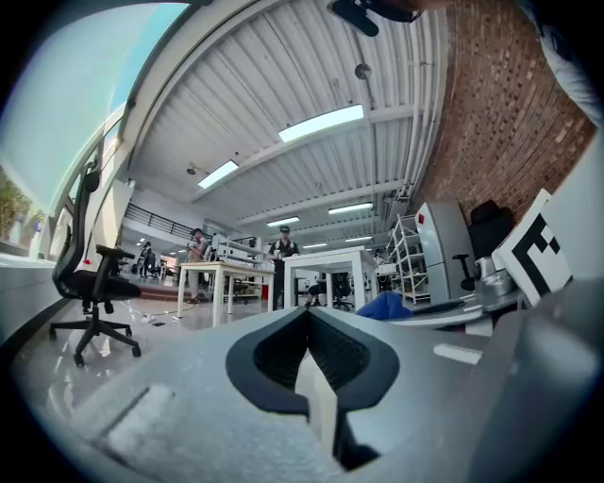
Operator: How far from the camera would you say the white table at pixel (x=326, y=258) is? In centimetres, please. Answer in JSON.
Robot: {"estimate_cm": 87.6}
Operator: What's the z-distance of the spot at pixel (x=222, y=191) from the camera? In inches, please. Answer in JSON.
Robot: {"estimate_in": 134.0}
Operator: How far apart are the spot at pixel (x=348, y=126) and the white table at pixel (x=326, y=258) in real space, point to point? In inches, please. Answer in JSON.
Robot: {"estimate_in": 80.6}
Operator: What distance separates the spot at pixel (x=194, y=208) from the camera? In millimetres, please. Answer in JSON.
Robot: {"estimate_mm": 3790}
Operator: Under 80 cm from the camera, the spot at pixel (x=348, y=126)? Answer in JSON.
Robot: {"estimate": false}
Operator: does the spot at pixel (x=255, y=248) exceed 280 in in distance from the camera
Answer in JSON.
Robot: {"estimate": false}
